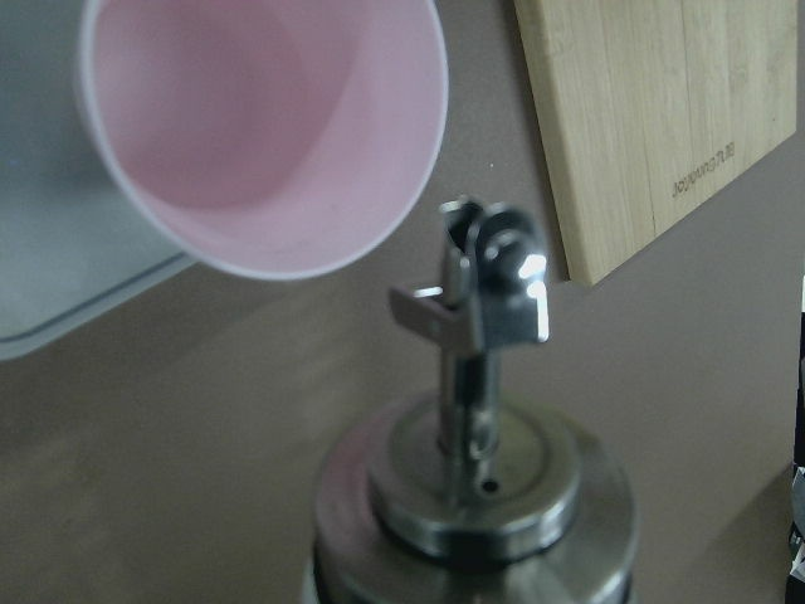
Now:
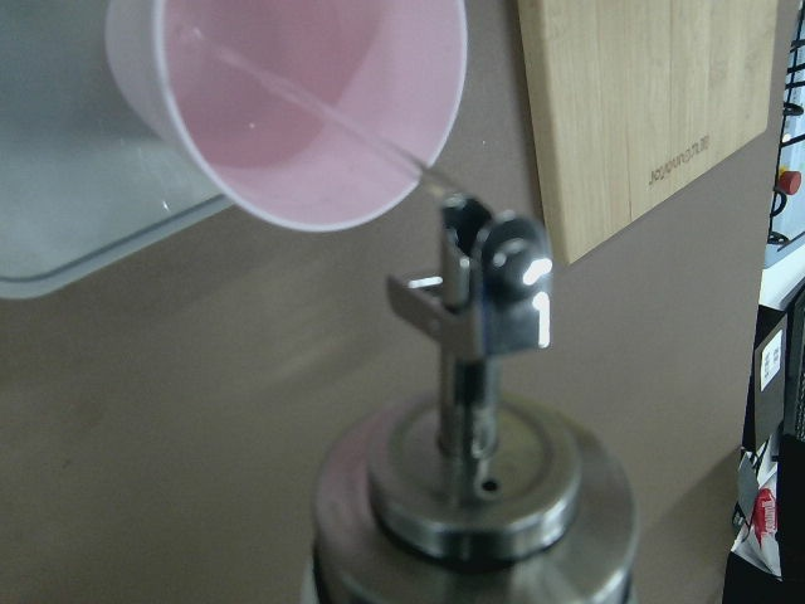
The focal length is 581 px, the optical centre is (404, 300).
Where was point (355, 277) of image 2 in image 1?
[363, 312]
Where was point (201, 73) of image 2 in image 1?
[180, 116]
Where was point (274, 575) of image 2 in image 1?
out of view
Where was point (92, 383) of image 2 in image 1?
[92, 438]
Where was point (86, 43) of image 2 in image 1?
[57, 93]
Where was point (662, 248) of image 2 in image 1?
[692, 262]
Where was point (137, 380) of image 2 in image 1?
[139, 432]
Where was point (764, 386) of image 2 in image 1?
out of view
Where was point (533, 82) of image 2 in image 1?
[540, 99]
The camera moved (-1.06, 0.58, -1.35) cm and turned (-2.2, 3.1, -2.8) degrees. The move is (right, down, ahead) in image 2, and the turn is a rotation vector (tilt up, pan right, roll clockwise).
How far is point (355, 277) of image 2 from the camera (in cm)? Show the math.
Match in image 1: (363, 312)
Lens distortion: small
Without the rotation = (363, 312) rotated by (2.2, -3.1, 2.8) degrees = (331, 287)
Disparity in x = 331 - 355 = -24 px
Pixels from centre = 331 - 404 = -73 px
Depth = (focal length · move right - pixels from centre · move ahead) / disparity = (581 · (-1.06) - (-73) · (-1.35)) / (-24) = (-615.86 - 98.55) / (-24) = -714.41 / (-24) = 29.8 cm
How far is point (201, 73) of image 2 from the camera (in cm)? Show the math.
Match in image 1: (180, 116)
Lens distortion: small
Without the rotation = (180, 116) rotated by (2.2, -3.1, 2.8) degrees = (150, 75)
Disparity in x = 150 - 201 = -51 px
Pixels from centre = 150 - 404 = -254 px
Depth = (focal length · move right - pixels from centre · move ahead) / disparity = (581 · (-1.06) - (-254) · (-1.35)) / (-51) = (-615.86 - 342.9) / (-51) = -958.76 / (-51) = 18.8 cm
